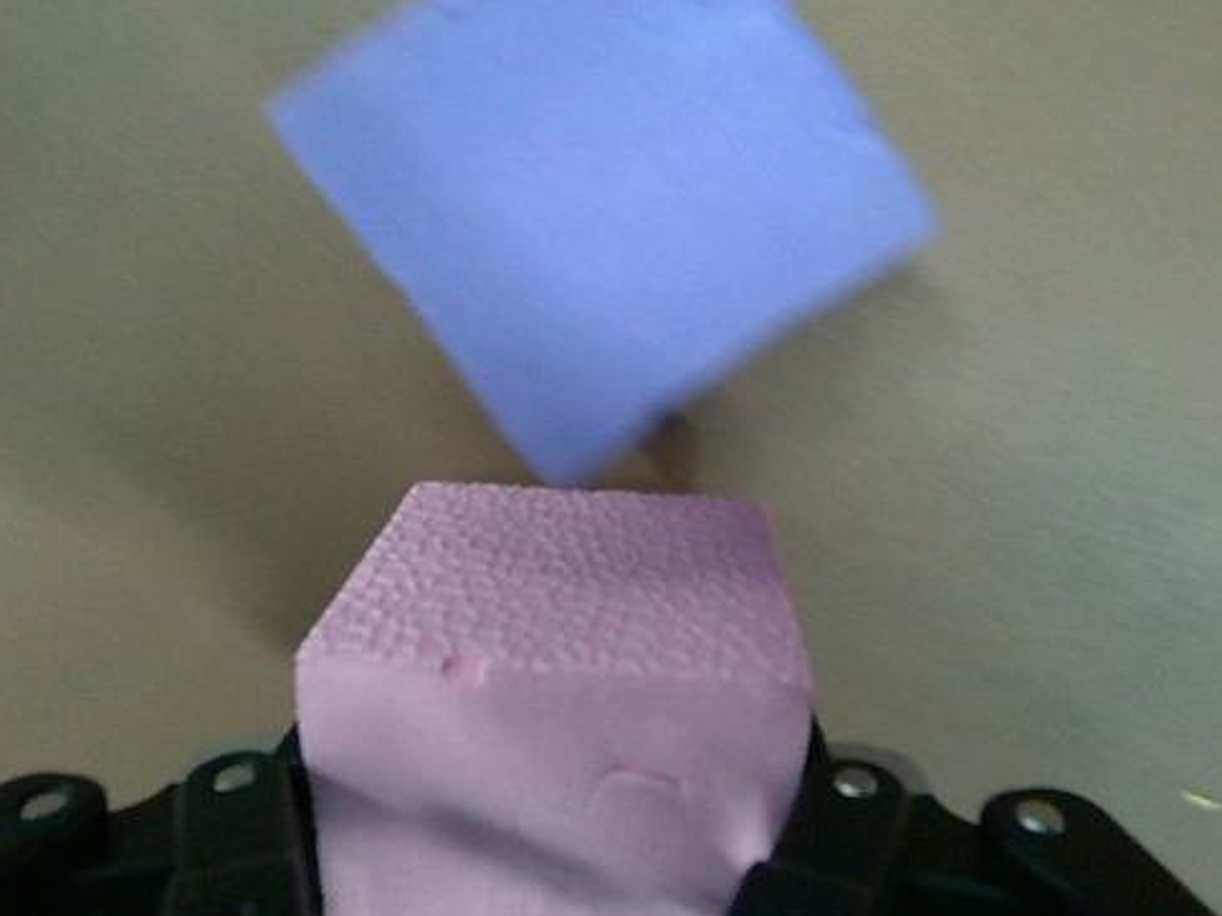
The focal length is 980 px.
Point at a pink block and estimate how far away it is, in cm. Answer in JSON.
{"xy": [555, 681], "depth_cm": 10.9}
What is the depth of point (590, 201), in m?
0.118
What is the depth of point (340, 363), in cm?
18.3
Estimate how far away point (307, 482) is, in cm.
18.8
